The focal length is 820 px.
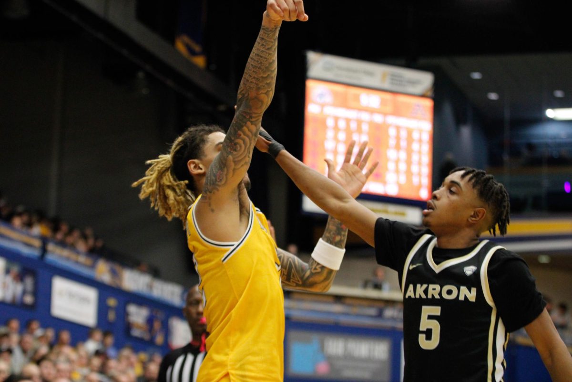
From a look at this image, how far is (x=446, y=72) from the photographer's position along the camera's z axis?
21609 millimetres

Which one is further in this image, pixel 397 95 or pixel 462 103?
pixel 462 103

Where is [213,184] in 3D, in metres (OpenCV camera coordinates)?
(-0.29, -0.03, 3.24)

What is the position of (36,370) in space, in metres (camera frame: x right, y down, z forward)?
(-2.62, 1.89, 8.62)

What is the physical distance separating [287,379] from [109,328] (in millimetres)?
3057

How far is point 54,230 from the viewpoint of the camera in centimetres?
1455

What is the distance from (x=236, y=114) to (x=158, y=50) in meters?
12.0

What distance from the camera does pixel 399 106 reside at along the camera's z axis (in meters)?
14.4

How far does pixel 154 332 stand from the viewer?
13859mm

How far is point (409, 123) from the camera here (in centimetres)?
1438

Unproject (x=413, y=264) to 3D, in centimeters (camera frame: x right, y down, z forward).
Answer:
(54, 31, 346)

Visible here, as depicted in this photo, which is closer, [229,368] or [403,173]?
[229,368]

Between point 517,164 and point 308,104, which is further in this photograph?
point 517,164

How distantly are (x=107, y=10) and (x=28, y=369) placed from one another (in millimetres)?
6638

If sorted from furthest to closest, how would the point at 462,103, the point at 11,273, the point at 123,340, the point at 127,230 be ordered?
the point at 462,103 → the point at 127,230 → the point at 123,340 → the point at 11,273

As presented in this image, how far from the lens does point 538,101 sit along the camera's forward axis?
22.8m

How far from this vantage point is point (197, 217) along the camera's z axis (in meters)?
3.29

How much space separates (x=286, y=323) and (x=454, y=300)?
10.4 metres

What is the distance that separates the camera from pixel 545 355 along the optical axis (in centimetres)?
317

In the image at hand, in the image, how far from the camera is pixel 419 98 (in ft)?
48.2

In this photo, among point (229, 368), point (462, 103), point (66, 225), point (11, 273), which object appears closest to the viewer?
point (229, 368)

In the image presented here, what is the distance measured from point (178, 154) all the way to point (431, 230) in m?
1.16

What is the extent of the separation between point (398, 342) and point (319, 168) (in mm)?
3349
